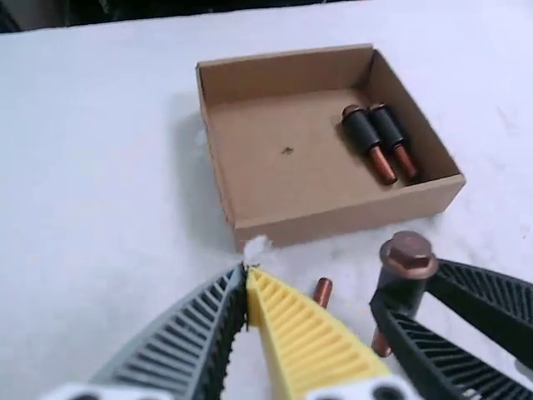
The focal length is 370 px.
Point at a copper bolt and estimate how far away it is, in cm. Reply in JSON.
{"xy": [381, 166], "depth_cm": 28.0}
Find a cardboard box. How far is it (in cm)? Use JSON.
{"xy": [293, 183], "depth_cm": 28.5}
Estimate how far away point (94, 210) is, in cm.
27.6
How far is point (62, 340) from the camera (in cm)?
22.2
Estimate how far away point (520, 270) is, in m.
0.247
